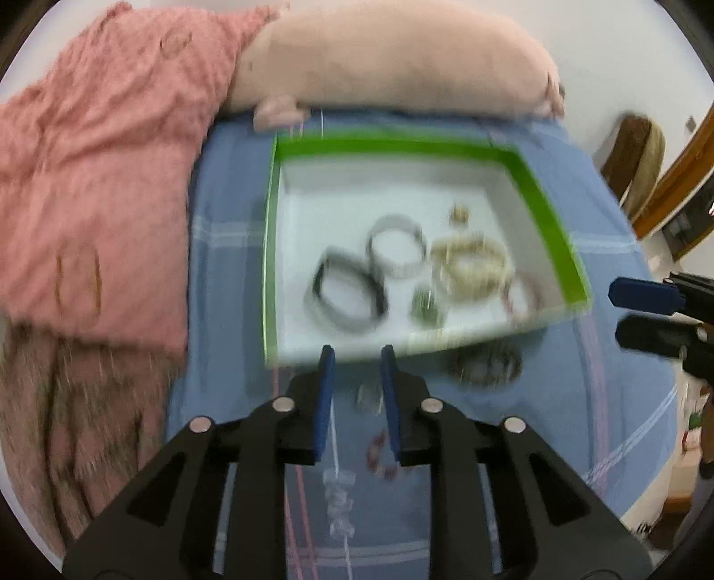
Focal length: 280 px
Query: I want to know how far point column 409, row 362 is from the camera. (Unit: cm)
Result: Point column 409, row 362 appears at a camera distance of 22.8 centimeters.
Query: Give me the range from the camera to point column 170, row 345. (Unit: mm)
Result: Point column 170, row 345 lies at roughly 194 millimeters from the camera.
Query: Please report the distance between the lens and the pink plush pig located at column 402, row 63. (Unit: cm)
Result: In this image, the depth of the pink plush pig located at column 402, row 63 is roughly 28.6 centimeters.
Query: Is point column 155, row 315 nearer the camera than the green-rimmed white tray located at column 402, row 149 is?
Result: Yep.
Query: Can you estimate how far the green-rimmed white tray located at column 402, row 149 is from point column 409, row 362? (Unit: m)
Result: As the crow flies, point column 409, row 362 to the green-rimmed white tray located at column 402, row 149 is 0.209 meters.
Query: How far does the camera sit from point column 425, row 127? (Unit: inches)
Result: Point column 425, row 127 has a depth from the camera of 14.3 inches.
